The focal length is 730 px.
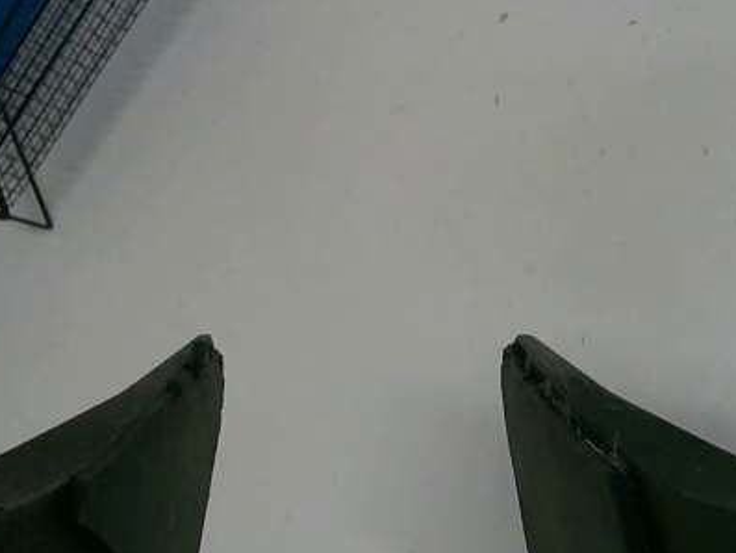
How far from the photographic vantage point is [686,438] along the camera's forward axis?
0.093 m

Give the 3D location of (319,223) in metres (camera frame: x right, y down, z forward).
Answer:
(-0.027, -0.030, 0.417)

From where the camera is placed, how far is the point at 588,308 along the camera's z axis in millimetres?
310

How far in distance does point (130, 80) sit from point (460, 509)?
1.409 feet

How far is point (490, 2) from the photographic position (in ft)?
1.234

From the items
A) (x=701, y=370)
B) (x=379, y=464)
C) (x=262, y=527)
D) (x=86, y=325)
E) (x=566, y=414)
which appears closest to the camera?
(x=566, y=414)

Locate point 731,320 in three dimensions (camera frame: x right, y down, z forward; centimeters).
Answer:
(13.8, 1.6, 27.6)

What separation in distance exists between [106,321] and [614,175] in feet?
1.211

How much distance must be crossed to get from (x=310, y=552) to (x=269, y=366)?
0.334 feet

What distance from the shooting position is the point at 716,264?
283 mm

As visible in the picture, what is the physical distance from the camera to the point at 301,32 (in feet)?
1.523

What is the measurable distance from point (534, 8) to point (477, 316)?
157mm

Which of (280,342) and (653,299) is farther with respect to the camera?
(280,342)

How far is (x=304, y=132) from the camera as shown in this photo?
1.448 ft

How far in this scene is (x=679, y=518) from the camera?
66 mm

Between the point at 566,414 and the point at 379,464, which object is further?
the point at 379,464

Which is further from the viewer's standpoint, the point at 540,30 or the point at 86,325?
the point at 86,325

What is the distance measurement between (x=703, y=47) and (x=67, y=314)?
47.0 centimetres

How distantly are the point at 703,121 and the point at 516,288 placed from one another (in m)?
0.106

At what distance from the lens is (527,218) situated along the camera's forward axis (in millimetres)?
337

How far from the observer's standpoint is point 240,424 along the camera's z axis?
42.1 centimetres

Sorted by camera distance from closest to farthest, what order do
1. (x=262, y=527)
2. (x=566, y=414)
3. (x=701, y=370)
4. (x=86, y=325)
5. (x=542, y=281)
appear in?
(x=566, y=414), (x=701, y=370), (x=542, y=281), (x=262, y=527), (x=86, y=325)

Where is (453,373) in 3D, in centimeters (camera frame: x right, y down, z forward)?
(4.0, 4.5, 34.4)
